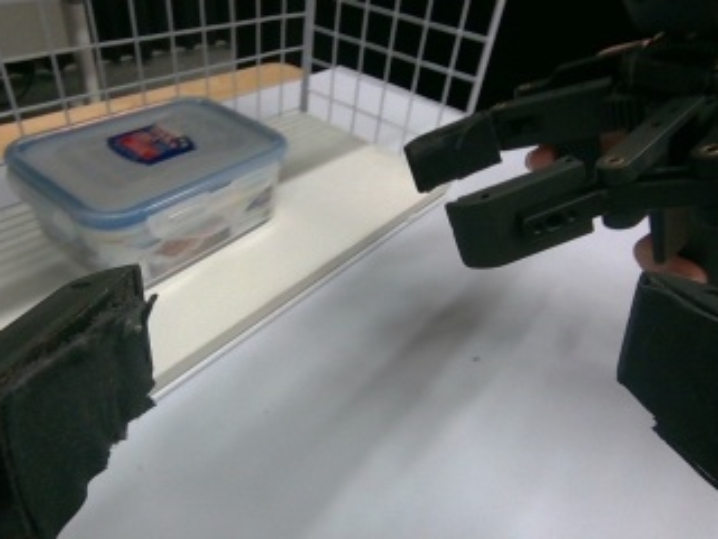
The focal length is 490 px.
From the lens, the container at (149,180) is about 9 inches away.
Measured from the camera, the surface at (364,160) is 15 inches away.
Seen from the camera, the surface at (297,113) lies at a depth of 17 inches.
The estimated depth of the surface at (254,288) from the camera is 10 inches.
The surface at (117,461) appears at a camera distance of 7 inches.
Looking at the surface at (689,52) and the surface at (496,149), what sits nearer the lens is the surface at (689,52).
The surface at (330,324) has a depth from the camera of 10 inches.
